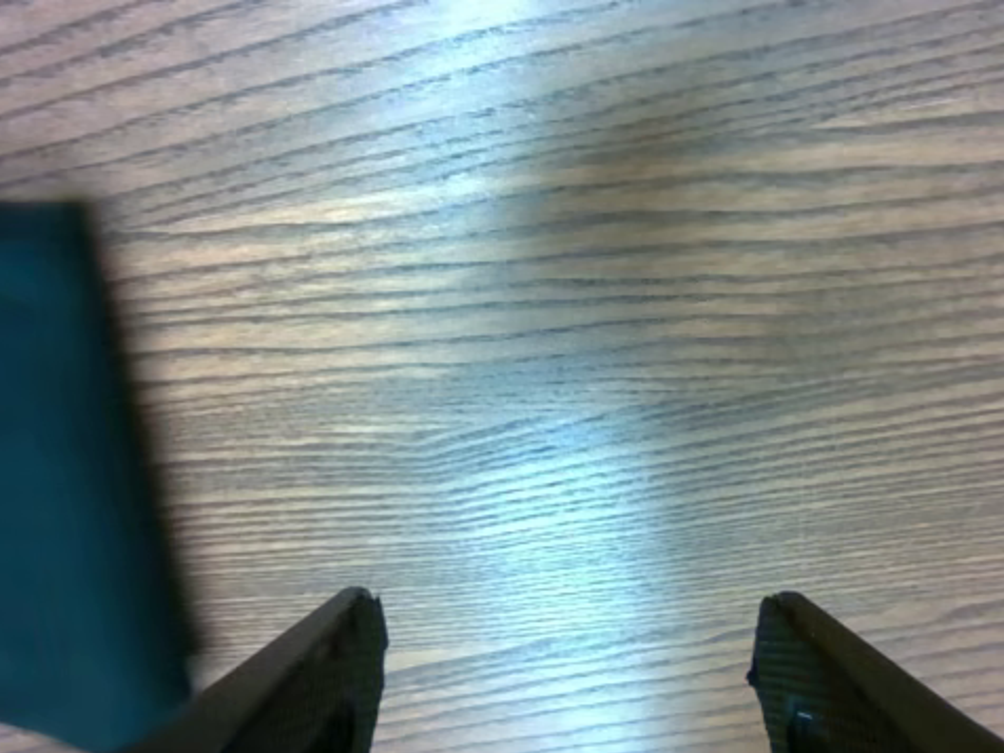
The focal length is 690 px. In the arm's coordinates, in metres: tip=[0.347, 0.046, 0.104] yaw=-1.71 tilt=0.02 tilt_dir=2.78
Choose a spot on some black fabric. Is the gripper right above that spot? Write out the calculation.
Black fabric: at (41, 621)
Going straight down, the gripper lands at: (571, 331)
Gap right in the image: about -0.194 m
Gap up in the image: about -0.117 m
Image right, in the arm's axes = (cos(yaw), sin(yaw)) = (cos(-1.71), sin(-1.71)) = (-0.139, -0.990)
Image up, in the arm's axes = (-sin(yaw), cos(yaw)) = (0.990, -0.139)
Move = gap right * image right + gap up * image up = -0.194 * (-0.139, -0.990) + (-0.117) * (0.990, -0.139) = (-0.089, 0.208) m
New position = tip + move = (0.347, 0.046) + (-0.089, 0.208) = (0.258, 0.254) m
Length of the move = sqrt((-0.089)^2 + 0.208^2) = 0.226 m
Lined up (within 0.02 m)? 0.226 >= 0.02, so no
